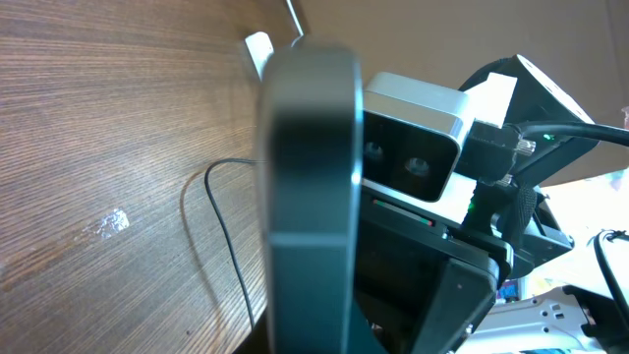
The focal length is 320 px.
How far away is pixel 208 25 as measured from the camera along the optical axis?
0.45 meters

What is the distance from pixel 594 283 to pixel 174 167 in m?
0.41

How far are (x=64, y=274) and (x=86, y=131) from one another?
4.43 inches

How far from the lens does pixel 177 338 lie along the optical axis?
0.916 ft

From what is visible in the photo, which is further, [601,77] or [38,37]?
[601,77]

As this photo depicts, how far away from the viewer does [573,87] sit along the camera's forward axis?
0.74 metres

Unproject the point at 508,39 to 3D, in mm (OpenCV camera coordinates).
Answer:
(456, -326, 744)

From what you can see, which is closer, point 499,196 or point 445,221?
point 445,221

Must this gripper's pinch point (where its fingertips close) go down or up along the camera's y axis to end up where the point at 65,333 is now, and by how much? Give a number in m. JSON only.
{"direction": "down", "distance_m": 0.069}

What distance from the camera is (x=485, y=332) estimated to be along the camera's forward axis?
0.41 meters

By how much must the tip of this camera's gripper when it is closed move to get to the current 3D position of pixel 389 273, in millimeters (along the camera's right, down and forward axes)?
(34, 9, 47)

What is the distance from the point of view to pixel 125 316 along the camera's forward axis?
0.805 ft

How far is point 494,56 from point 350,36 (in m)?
0.36

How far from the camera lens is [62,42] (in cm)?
25.7

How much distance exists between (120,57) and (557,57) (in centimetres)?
87.8

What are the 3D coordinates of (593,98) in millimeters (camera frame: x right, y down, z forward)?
(651, -185, 739)

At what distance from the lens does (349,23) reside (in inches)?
32.28

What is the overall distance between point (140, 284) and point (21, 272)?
3.20 inches

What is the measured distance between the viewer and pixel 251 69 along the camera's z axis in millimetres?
522

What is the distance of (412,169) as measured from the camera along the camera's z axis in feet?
0.40

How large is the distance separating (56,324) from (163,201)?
0.13 metres

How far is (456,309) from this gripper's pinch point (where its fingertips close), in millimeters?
60

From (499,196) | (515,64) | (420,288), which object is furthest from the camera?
(499,196)

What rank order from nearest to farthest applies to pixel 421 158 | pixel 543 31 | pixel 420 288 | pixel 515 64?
pixel 421 158 → pixel 420 288 → pixel 515 64 → pixel 543 31

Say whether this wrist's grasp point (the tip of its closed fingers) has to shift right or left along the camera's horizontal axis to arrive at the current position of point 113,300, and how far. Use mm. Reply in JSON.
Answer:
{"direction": "left", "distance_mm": 153}

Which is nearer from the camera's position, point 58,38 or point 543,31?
point 58,38

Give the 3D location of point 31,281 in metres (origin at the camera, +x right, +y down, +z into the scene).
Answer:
(-0.180, 0.066, 0.200)
